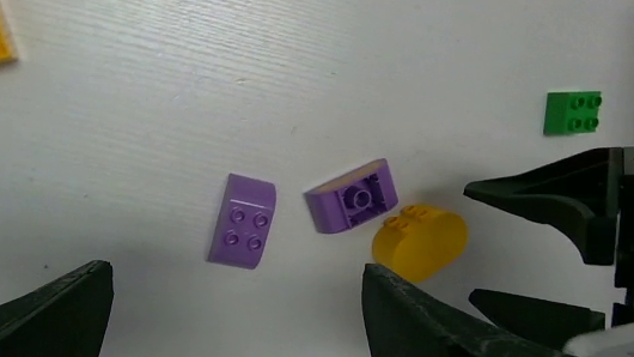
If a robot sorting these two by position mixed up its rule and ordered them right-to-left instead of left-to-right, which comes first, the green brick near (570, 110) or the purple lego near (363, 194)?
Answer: the green brick
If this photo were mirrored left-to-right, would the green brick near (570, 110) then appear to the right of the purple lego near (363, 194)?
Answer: no
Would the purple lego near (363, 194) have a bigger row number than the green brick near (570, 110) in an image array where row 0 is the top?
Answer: yes
